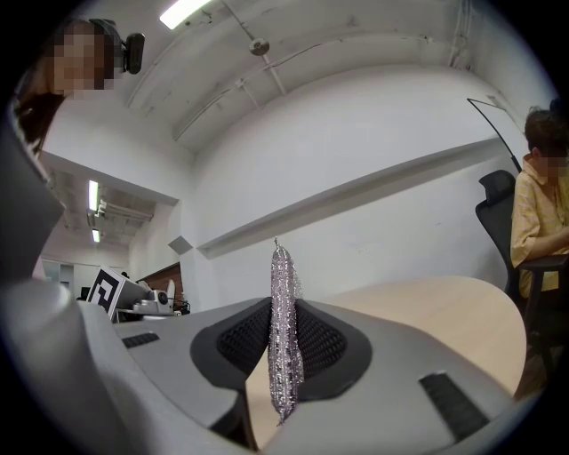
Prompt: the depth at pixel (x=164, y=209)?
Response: 211.1 cm or so.

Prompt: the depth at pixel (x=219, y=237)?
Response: 126.3 cm or so.

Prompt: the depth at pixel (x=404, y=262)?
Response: 77.8 cm or so.

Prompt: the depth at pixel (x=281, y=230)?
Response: 115.1 cm or so.

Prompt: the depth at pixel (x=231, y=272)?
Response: 129.6 cm or so.

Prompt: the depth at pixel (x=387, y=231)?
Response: 85.2 cm or so.

